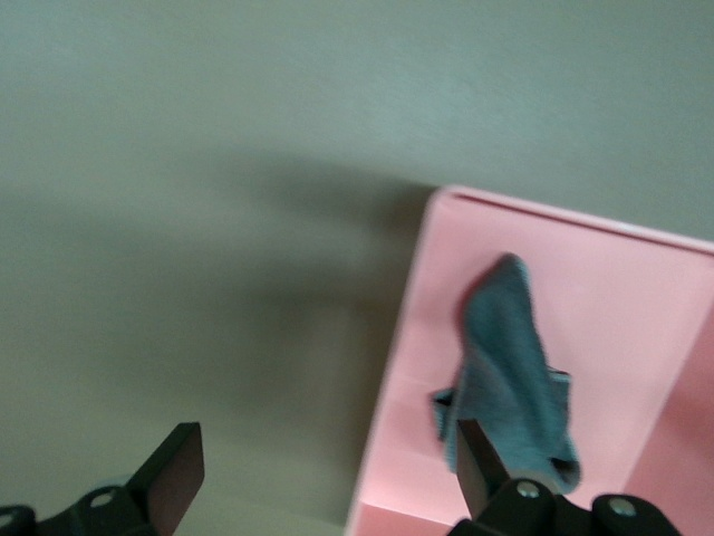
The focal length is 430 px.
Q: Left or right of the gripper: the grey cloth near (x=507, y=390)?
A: right
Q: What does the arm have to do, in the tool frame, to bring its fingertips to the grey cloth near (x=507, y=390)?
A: 12.5 cm right; 5.2 cm down; 16.0 cm forward
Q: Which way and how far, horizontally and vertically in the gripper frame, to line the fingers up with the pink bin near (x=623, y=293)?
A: 21.6 cm right; 2.2 cm up
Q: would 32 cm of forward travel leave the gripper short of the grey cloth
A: no
